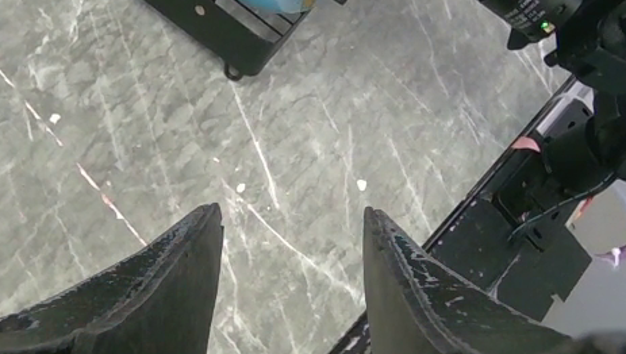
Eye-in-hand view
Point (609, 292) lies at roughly 22.1in from the camera.
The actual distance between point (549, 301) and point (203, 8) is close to 15.3in.
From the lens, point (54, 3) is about 17.5in away.
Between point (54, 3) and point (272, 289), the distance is 10.9in.
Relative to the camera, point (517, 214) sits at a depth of 21.4in.
